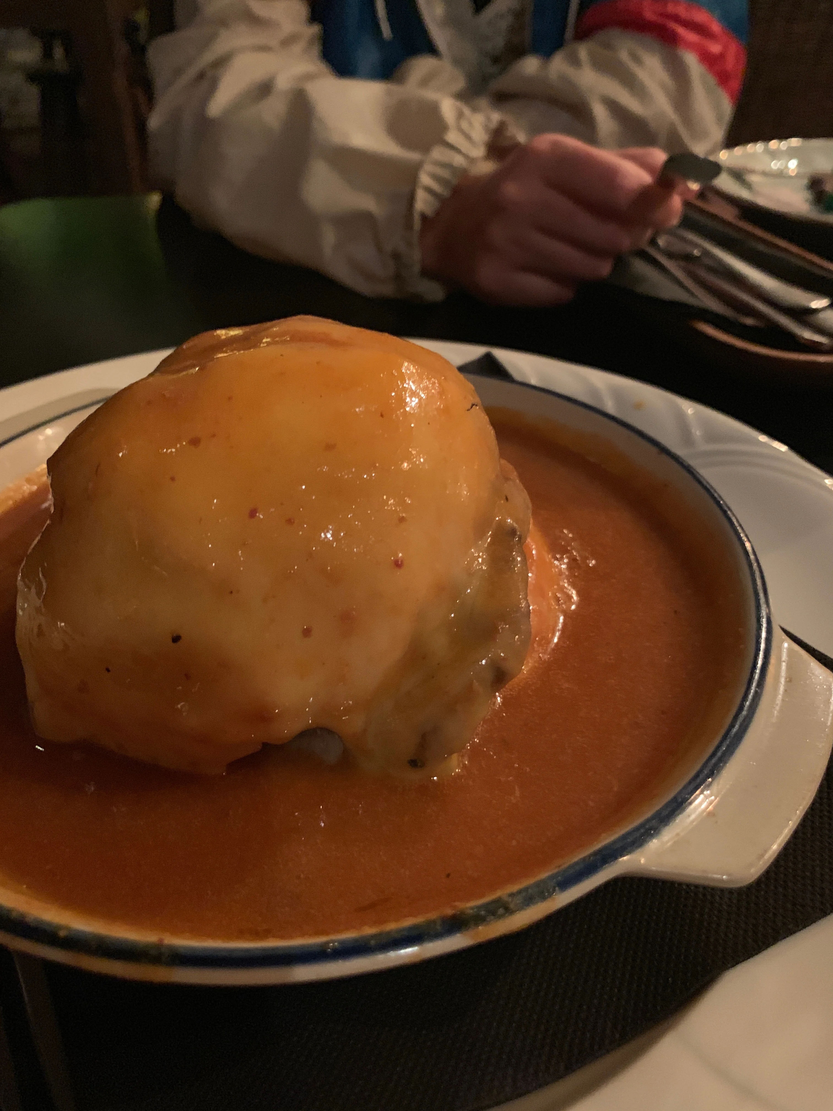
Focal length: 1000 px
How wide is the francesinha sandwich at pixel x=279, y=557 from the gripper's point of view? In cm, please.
about 12 cm
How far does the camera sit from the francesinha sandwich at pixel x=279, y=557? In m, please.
about 0.22 m
